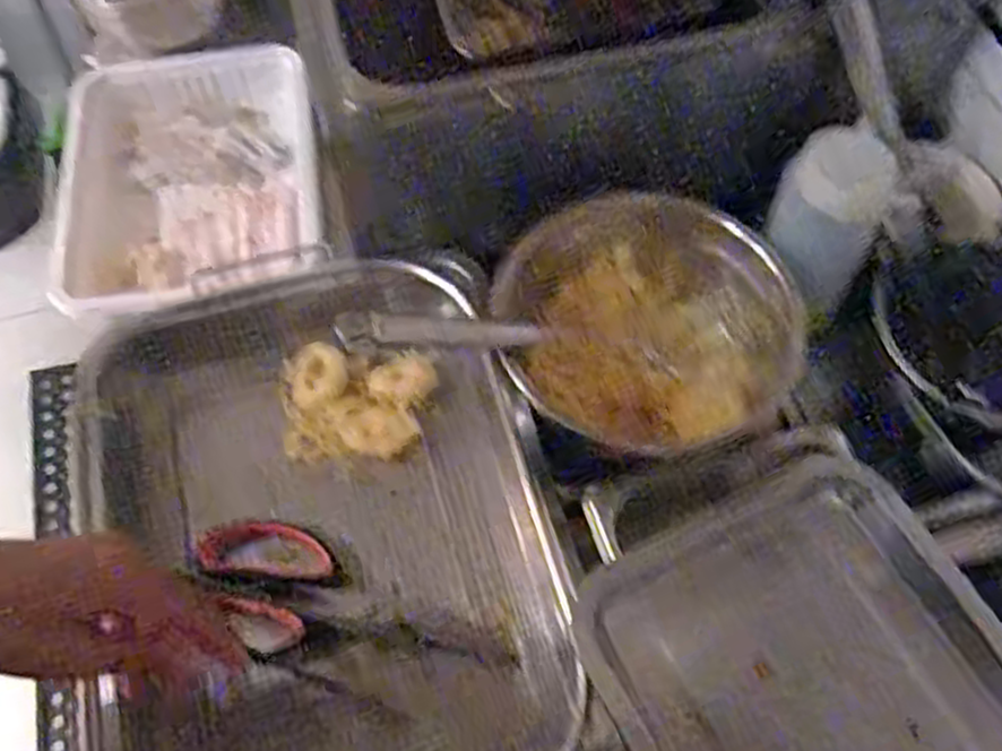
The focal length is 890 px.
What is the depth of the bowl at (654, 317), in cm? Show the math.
Opposite edges: (490, 311), (807, 311)
Physical span across the view ≈ 22.4 cm
Span in the image = 807 - 490 = 317 px
Distance from the camera = focal length × physical span / span in the image = 890 × 22.4 / 317 = 62.9 cm
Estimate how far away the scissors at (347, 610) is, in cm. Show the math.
Opposite edges: (213, 526), (499, 666)
Physical span across the view ≈ 20.7 cm
Span in the image = √((499 - 213)² + (666 - 526)²) = 318 px
Distance from the camera = focal length × physical span / span in the image = 890 × 20.7 / 318 = 57.9 cm
